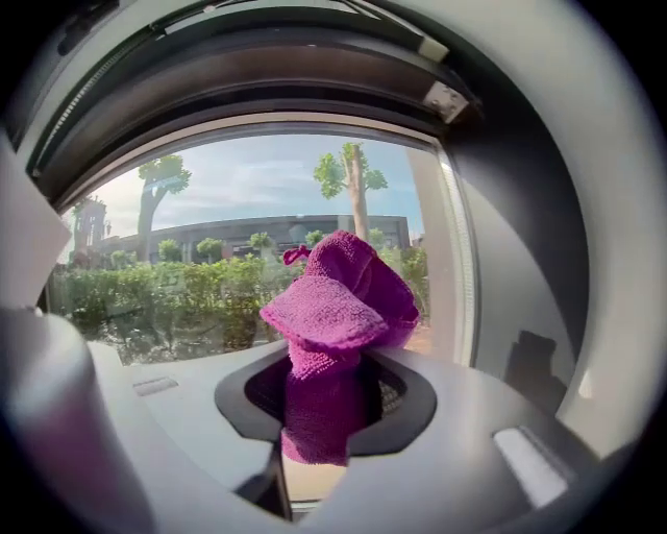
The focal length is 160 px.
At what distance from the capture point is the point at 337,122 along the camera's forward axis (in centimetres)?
14.0

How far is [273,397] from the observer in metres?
0.061

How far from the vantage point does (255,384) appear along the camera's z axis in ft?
0.167

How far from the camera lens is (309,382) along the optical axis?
0.058m

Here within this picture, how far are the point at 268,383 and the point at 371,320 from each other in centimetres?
5.6

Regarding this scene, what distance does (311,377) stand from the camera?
5.8 cm

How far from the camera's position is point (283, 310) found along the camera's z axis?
7.4 cm

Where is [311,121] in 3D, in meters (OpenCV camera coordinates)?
(-0.023, -0.152, 0.136)

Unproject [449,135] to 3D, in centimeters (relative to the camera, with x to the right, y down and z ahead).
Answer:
(15.0, -16.2, 13.9)

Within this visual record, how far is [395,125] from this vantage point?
14.2cm

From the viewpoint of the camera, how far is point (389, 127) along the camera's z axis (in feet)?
0.476
